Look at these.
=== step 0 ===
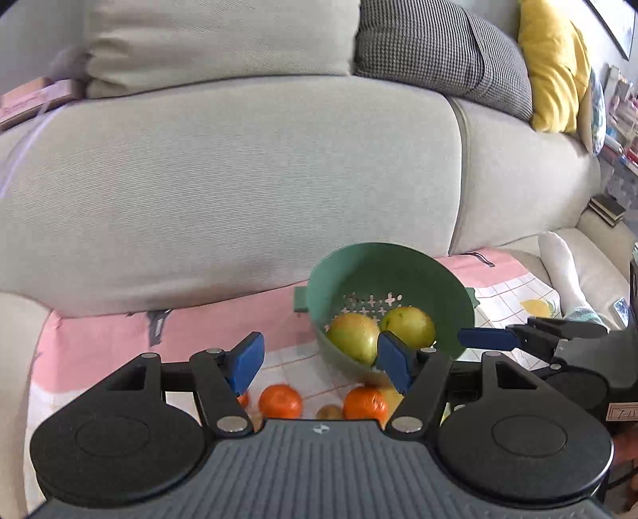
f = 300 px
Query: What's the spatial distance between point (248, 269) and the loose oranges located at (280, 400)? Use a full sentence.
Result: The estimated distance from the loose oranges located at (280, 400) to point (248, 269) is 0.206 m.
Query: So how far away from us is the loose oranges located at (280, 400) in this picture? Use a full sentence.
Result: The scene depth at the loose oranges located at (280, 400) is 0.269 m.
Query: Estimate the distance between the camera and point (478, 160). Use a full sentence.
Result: From the lens, point (478, 160) is about 0.503 m away.
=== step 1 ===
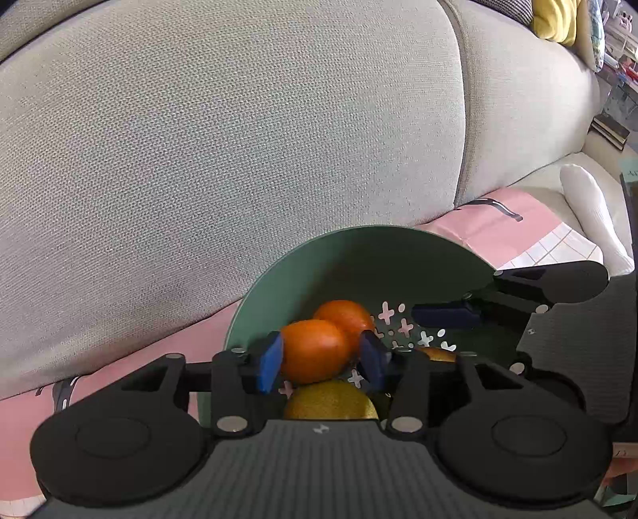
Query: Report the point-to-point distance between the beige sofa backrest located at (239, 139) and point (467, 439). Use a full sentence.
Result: As the crow flies, the beige sofa backrest located at (239, 139) to point (467, 439) is 0.222 m.
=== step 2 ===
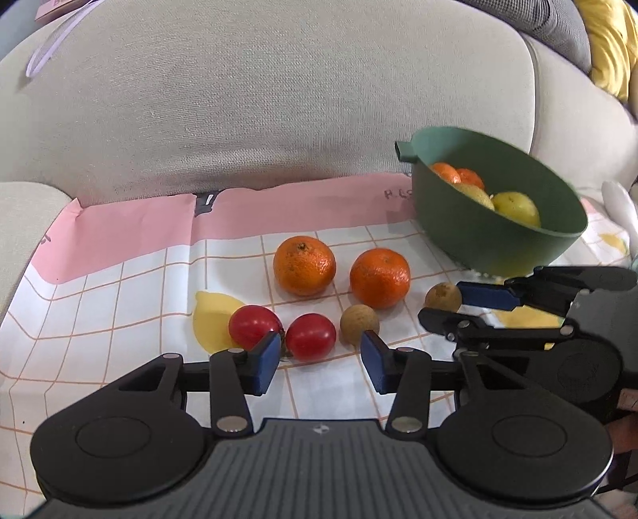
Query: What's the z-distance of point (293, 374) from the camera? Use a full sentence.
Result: Point (293, 374) appears at a camera distance of 0.183 m.
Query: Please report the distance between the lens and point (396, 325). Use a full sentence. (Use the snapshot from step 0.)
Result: Point (396, 325) has a depth from the camera of 0.331 m.
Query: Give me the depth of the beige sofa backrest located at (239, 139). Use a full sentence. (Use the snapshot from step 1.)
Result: The camera sees the beige sofa backrest located at (239, 139) at a depth of 0.203 m.
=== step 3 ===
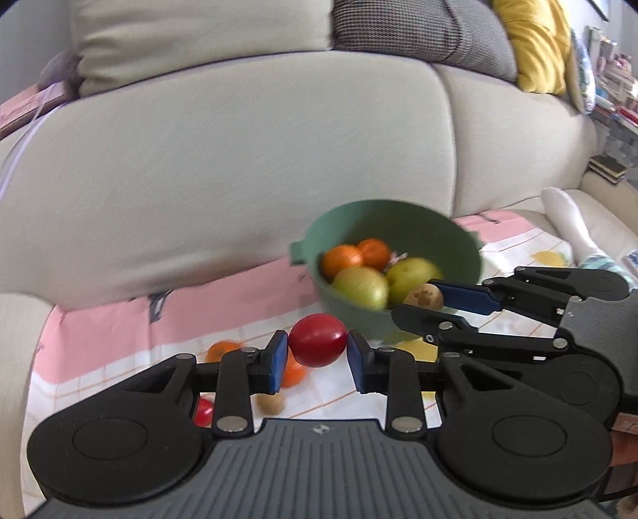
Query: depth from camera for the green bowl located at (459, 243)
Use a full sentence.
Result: The z-distance from the camera to the green bowl located at (459, 243) is 0.335 m.
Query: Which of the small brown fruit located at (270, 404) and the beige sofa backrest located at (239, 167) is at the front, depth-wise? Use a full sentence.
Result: Comparing the small brown fruit located at (270, 404) and the beige sofa backrest located at (239, 167), the smaller distance from the camera belongs to the small brown fruit.
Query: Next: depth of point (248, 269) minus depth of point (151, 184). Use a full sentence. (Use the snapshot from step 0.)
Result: How much farther point (248, 269) is than point (151, 184) from the camera: 0.095 m.
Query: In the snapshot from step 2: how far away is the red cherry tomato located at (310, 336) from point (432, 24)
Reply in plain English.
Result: Straight-line distance, point (432, 24) to the red cherry tomato located at (310, 336): 0.425 m.
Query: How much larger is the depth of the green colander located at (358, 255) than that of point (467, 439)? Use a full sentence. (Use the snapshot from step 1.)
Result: The green colander located at (358, 255) sits deeper in the scene than point (467, 439), by 0.171 m.
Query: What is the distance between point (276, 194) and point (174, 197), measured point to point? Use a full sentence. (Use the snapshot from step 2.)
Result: The actual distance between point (276, 194) and point (174, 197) is close to 0.120 m.
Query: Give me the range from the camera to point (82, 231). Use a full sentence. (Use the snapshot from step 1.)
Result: By my estimate, point (82, 231) is 0.169 m from the camera.
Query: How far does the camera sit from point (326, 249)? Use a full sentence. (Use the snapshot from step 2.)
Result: The distance from the camera to point (326, 249) is 0.217 m.
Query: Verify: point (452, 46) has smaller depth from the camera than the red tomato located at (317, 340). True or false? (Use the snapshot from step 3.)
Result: false
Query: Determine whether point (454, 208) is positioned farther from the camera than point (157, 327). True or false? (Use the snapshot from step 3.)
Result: true
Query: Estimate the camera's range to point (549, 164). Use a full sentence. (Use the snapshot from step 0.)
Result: The estimated depth of point (549, 164) from the camera is 0.601 m.
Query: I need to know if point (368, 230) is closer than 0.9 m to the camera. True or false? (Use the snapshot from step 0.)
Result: true
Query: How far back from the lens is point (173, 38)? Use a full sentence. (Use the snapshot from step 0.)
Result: Relative to the camera, point (173, 38) sits at a depth of 0.263 m.
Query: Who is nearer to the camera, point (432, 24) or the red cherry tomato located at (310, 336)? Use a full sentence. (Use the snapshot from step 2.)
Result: Measured from the camera, the closer of point (432, 24) and the red cherry tomato located at (310, 336) is the red cherry tomato located at (310, 336).
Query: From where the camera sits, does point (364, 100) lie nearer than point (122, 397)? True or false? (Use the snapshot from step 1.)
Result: false
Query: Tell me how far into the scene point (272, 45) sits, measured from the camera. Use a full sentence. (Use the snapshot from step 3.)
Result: The distance from the camera to point (272, 45) is 0.357 m.
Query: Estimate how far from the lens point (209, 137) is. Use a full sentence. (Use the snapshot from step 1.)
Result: Along the camera's viewing axis, point (209, 137) is 0.192 m out.
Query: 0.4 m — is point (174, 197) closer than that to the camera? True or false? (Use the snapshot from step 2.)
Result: true
